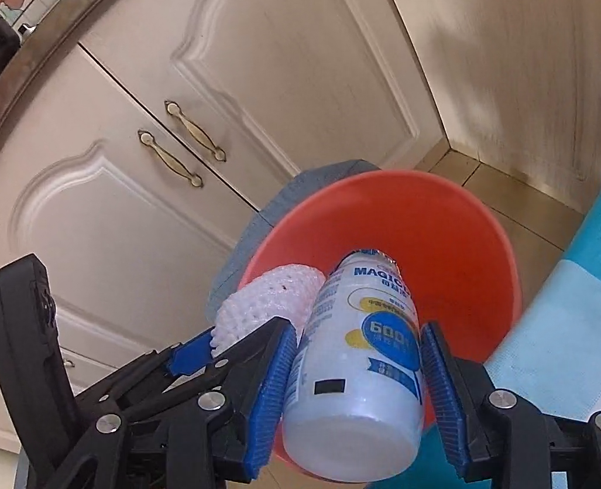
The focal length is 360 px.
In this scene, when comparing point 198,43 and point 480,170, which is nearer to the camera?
point 198,43

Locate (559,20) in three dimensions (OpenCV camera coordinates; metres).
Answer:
(0.291, -0.270, 0.282)

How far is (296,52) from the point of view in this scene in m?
0.490

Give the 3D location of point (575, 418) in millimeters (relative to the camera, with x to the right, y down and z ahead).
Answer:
(82, 56, 78)

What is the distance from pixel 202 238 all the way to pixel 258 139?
0.181m

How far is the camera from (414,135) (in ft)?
2.334

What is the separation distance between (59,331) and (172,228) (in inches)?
10.97

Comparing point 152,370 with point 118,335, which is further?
point 118,335

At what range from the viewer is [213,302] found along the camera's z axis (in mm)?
391

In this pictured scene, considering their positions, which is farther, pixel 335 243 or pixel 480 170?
pixel 480 170

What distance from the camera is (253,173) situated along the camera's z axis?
1.865 feet

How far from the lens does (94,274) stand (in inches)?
19.73

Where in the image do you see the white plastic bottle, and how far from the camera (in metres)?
(353, 380), 0.089 metres

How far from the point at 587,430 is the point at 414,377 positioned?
0.171 feet

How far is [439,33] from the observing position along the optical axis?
486 millimetres

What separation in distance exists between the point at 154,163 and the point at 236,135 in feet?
0.425

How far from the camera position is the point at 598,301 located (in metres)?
0.090

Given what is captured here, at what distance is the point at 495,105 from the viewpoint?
1.726ft
